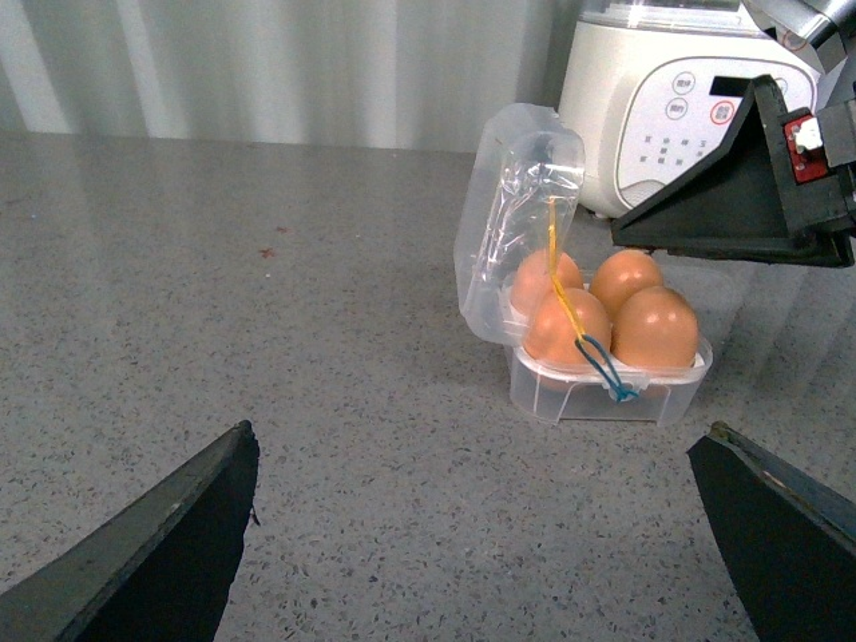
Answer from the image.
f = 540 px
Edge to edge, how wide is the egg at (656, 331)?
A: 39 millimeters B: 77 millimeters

A

